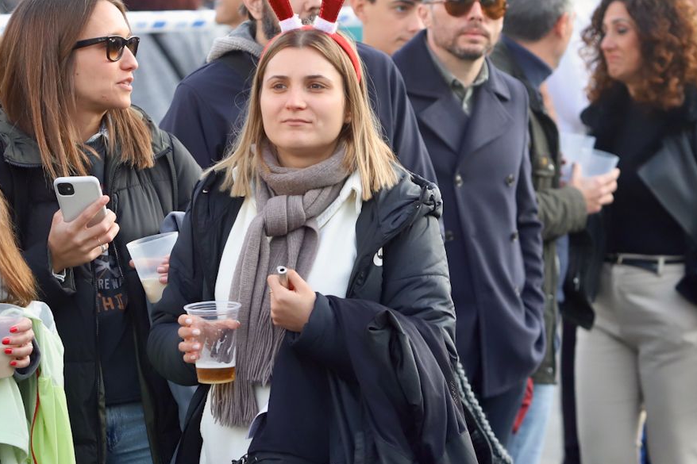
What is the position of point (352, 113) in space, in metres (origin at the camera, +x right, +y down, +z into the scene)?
(0.01, -0.29, 8.01)

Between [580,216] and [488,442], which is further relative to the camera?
[580,216]

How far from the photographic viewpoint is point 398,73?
10082mm

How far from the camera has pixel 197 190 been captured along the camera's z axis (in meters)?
8.19

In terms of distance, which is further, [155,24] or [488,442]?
[155,24]

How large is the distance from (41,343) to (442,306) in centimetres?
97

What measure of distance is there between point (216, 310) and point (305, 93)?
0.61 meters

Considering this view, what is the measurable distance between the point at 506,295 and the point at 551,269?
1371mm

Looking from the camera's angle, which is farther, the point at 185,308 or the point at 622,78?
the point at 622,78

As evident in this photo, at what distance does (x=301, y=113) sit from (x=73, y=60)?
120cm

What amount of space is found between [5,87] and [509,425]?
2786 mm

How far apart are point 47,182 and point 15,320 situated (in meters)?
0.99

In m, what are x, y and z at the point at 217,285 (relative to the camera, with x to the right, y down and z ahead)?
(-0.32, 0.13, 7.98)

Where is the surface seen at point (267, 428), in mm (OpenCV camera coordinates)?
(-182, 440, 7426)

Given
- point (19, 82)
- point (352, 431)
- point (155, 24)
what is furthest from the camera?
point (155, 24)

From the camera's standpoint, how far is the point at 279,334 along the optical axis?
25.5ft

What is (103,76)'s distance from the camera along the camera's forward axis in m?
8.84

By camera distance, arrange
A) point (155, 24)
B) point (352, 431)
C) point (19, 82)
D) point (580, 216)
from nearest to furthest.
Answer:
point (352, 431) < point (19, 82) < point (580, 216) < point (155, 24)

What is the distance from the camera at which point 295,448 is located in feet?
24.2

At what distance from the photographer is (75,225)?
26.9ft

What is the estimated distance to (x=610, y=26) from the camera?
39.9 feet

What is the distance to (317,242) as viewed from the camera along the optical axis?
7.83 metres

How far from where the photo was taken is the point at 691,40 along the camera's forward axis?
12.0m
